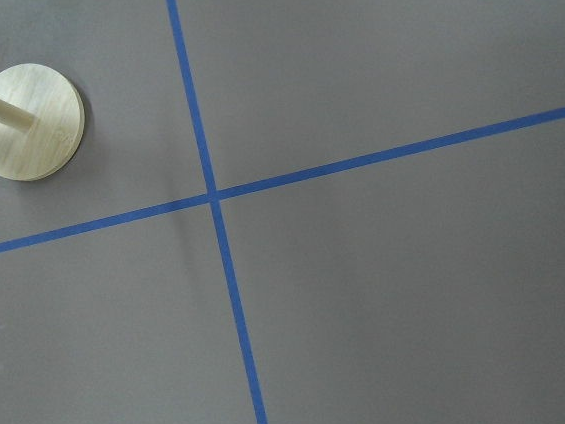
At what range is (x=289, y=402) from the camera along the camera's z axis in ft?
1.476

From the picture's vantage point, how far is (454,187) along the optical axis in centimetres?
44.9

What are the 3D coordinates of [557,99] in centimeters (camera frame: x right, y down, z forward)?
(26.4, -10.8, 44.5)

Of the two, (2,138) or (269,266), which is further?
(2,138)

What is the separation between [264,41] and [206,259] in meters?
0.234

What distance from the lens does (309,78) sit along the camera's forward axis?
0.476m

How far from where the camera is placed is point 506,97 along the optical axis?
1.480 feet

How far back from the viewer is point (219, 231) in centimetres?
47.3

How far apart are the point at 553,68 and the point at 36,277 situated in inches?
22.21

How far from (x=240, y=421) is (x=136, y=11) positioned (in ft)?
1.449

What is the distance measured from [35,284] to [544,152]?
1.741 ft

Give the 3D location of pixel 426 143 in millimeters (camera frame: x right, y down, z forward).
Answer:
(141, -67, 456)

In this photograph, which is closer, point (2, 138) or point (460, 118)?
point (460, 118)

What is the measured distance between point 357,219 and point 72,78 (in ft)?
1.123

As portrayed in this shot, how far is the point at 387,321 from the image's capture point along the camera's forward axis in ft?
1.462

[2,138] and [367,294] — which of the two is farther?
[2,138]

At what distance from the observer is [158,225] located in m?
0.482

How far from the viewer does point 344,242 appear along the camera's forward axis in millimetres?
457

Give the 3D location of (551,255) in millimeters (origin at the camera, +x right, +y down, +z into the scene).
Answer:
(252, 41, 433)

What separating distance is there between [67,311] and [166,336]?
11.0 centimetres

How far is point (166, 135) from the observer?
1.605 feet
